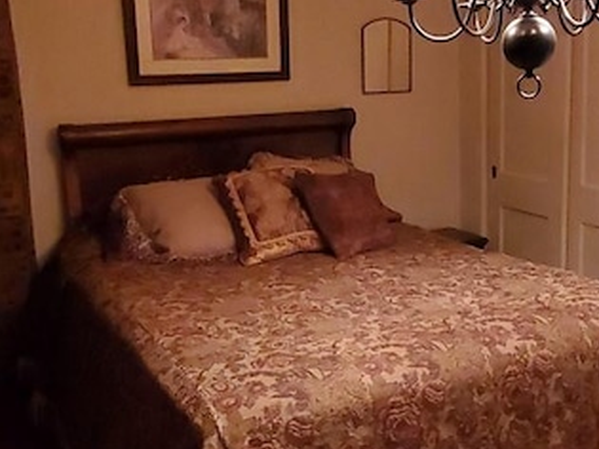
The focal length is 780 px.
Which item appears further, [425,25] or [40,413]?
[425,25]

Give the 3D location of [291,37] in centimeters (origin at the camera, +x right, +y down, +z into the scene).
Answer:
(-3, -92, 379)

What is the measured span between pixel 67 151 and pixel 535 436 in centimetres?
226

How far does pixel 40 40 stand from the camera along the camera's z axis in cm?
335

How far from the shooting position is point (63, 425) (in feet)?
9.15

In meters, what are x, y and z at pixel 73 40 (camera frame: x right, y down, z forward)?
(-0.95, -0.78, 3.40)

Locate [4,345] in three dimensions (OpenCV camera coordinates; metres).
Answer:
(-1.19, 0.49, 3.36)

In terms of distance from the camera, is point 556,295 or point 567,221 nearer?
point 556,295

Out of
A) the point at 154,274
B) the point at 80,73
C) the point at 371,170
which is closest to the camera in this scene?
the point at 154,274

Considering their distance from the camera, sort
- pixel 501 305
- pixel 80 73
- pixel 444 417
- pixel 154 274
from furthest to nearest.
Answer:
pixel 80 73
pixel 154 274
pixel 501 305
pixel 444 417

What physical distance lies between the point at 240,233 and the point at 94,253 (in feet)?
1.88

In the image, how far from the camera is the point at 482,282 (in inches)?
99.4

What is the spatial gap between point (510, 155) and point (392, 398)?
2474 mm

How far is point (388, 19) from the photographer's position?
4.01m

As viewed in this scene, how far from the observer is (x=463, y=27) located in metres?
1.96

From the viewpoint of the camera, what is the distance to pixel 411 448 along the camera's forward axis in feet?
6.10

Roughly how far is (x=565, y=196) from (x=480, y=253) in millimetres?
982

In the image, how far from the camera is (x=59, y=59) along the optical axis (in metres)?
3.39

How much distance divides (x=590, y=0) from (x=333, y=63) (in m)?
2.32

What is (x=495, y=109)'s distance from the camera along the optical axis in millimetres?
4091

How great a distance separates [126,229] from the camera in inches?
122

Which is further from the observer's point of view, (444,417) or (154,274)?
(154,274)

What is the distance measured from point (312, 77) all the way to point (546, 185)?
1.30m
